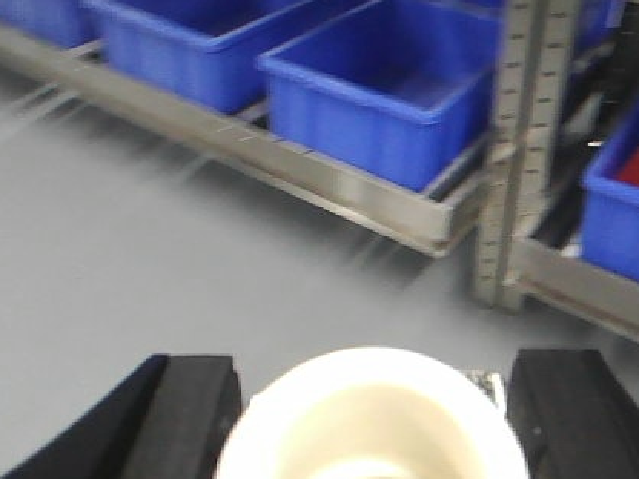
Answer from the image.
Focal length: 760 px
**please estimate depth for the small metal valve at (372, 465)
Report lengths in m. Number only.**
0.260

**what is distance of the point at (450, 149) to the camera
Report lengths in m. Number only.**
1.313

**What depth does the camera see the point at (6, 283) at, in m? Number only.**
1.669

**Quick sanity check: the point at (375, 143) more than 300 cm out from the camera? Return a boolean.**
false

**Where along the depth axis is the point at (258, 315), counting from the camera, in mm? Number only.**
1582

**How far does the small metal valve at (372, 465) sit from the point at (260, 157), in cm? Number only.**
124.1

